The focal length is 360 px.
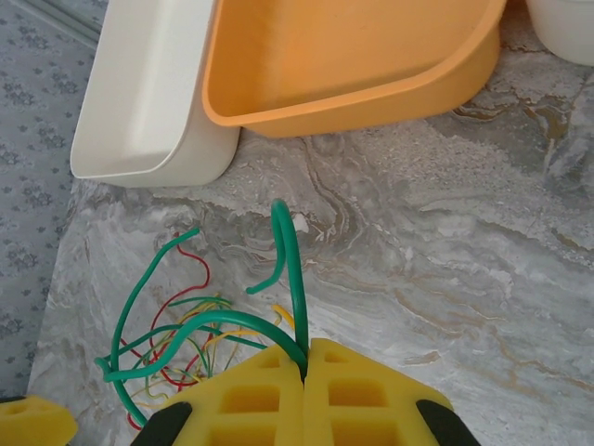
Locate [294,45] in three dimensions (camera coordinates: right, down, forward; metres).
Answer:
(-0.004, -0.181, 0.367)

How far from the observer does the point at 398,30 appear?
29.7cm

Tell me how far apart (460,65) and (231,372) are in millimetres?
194

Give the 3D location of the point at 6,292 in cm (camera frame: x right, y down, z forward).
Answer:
(-50.7, 12.0, 62.4)

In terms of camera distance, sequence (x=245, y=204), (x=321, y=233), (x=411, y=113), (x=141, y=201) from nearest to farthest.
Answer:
(x=411, y=113)
(x=321, y=233)
(x=245, y=204)
(x=141, y=201)

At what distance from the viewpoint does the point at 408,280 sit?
256 mm

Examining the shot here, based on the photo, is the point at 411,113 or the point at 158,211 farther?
the point at 158,211

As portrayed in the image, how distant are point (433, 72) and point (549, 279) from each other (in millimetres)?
135

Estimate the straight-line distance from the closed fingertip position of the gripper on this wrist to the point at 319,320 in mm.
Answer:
204

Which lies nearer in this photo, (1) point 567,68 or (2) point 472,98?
(1) point 567,68

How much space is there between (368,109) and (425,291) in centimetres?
12.9

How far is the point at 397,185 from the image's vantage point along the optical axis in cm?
27.6

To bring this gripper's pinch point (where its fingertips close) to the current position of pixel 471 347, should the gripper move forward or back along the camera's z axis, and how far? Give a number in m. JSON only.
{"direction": "forward", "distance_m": 0.131}

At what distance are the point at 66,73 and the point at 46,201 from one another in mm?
257

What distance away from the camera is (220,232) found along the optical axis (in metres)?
0.39

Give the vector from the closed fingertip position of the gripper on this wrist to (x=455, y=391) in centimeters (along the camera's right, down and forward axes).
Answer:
(9.7, 7.0, 13.1)

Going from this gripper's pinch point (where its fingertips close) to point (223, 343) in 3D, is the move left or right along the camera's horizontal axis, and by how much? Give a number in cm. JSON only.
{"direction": "left", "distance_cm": 7.4}

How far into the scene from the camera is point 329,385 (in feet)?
0.23

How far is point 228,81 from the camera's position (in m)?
0.34

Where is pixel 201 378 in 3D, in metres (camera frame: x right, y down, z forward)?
(-0.095, 0.153, 0.355)

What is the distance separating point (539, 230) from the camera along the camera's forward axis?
21.5cm

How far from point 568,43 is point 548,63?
37 millimetres

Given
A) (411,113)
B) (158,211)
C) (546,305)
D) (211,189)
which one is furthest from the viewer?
(158,211)

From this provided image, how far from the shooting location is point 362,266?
11.02 inches

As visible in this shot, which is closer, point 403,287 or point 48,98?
point 403,287

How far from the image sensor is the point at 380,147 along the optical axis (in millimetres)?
292

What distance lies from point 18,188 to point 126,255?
0.33 metres
